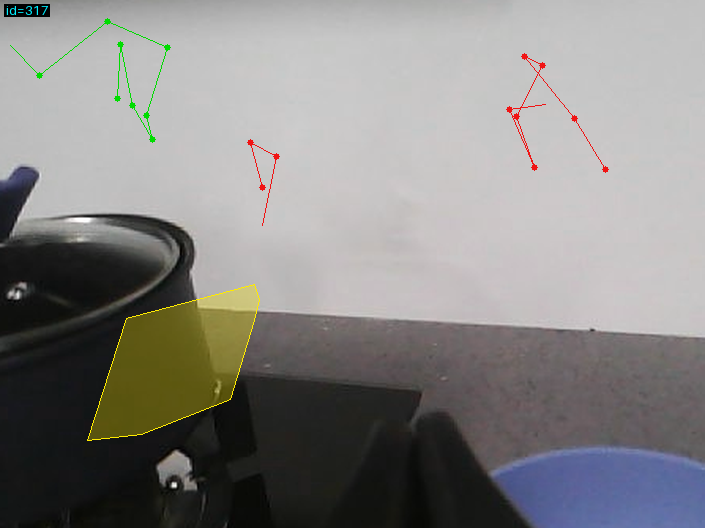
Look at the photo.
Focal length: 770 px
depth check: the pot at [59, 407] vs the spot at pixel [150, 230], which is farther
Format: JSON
{"answer": "spot at pixel [150, 230]"}
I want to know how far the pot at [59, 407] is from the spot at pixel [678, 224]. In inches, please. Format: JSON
{"answer_in": 16.2}
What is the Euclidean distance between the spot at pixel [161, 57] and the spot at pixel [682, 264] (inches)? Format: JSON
{"answer_in": 16.0}
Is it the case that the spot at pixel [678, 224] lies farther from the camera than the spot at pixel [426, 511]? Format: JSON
{"answer": true}
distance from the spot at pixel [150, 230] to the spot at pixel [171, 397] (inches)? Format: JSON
{"answer_in": 4.0}
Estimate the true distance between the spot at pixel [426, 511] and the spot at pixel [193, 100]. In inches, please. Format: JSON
{"answer_in": 21.3}
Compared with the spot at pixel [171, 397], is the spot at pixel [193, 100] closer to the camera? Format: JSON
{"answer": false}
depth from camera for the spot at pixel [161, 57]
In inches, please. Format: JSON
{"answer_in": 23.0}
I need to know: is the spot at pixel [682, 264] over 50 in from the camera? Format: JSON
{"answer": false}
